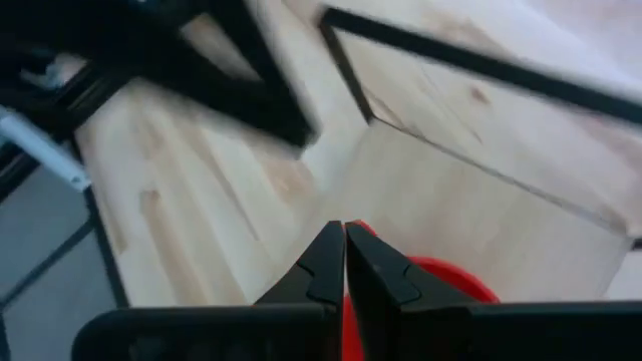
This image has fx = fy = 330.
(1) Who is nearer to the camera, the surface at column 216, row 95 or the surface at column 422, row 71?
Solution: The surface at column 216, row 95
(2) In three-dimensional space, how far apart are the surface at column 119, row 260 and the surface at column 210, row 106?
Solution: 424 millimetres
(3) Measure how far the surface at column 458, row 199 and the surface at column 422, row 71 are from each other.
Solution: 150 millimetres
